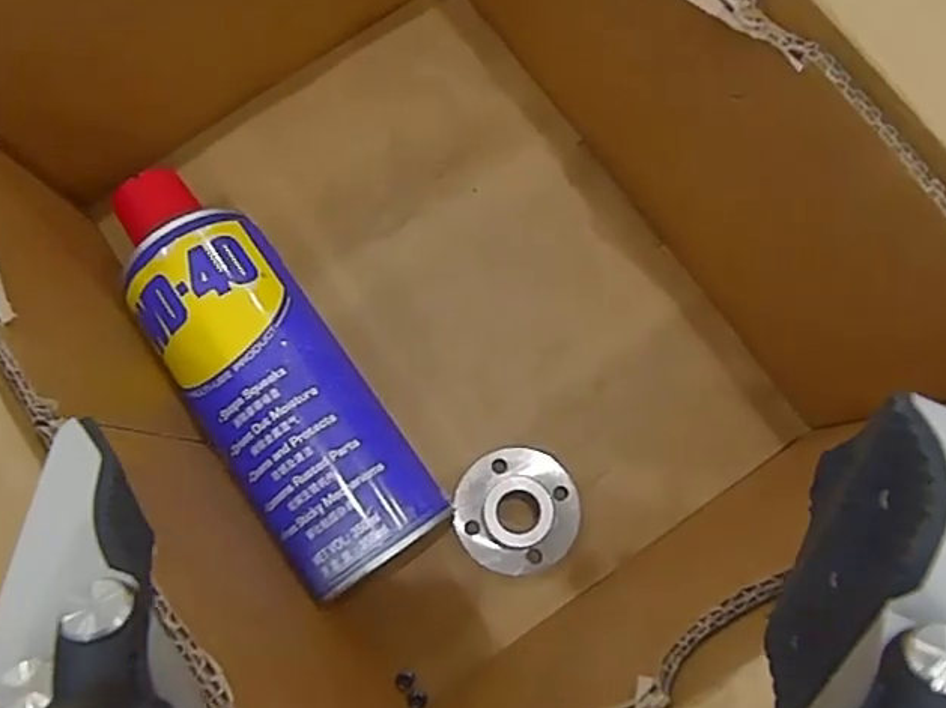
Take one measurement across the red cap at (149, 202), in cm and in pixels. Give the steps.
Physical span ≈ 3.1 cm
Edge pixels: (119, 220), (185, 182)
Span in pixels = √((185 - 119)² + (220 - 182)²) = 76 px
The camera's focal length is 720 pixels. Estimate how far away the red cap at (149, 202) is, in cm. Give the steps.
Distance = focal length × physical span / span in pixels = 720 × 3.1 / 76 = 29.4 cm
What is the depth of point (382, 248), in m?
0.338
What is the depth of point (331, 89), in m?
0.349
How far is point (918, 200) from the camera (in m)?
0.190
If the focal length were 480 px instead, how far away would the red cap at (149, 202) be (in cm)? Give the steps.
Distance = focal length × physical span / span in pixels = 480 × 3.1 / 76 = 19.6 cm
